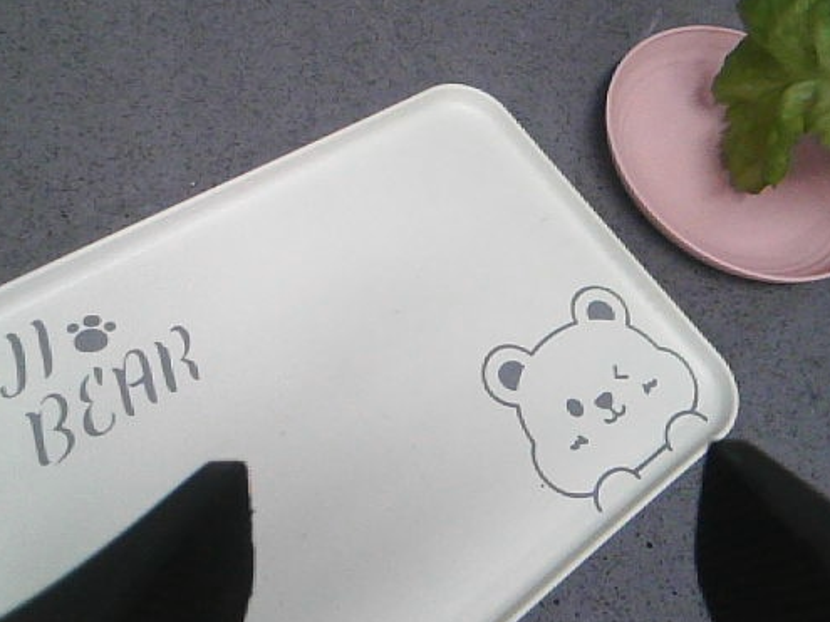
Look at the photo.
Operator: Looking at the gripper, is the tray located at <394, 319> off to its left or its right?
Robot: left
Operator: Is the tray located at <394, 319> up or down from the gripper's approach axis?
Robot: down
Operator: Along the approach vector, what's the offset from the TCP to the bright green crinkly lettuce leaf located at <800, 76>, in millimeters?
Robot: 369
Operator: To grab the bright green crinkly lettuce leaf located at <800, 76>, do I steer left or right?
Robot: right
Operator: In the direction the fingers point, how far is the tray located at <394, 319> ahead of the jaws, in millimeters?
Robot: 306
